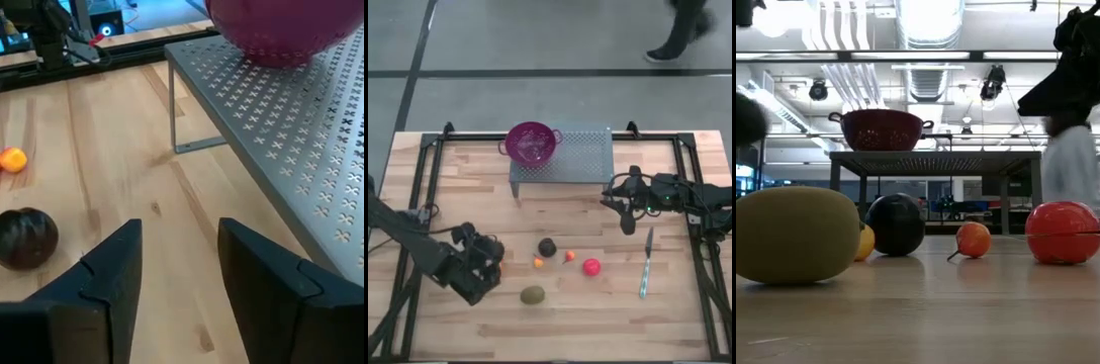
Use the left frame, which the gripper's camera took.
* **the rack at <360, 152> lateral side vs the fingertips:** right
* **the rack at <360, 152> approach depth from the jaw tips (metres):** 0.096
